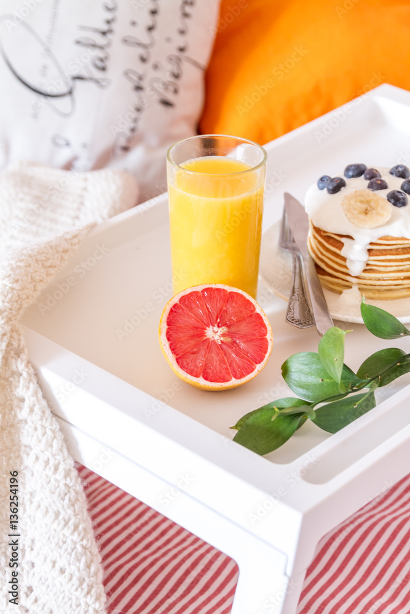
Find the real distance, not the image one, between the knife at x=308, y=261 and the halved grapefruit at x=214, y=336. about 13.8 centimeters
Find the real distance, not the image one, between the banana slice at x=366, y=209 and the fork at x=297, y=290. about 9.0 centimeters
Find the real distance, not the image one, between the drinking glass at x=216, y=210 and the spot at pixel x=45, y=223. about 33.0 centimeters
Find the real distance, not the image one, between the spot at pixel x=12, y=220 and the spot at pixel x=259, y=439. about 48.5 centimeters
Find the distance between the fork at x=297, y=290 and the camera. about 81.4 centimeters
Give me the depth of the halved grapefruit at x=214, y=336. about 73.4 centimeters
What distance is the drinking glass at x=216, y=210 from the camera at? about 76.3 centimeters
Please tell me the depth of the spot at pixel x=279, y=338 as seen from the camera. about 79.8 centimeters
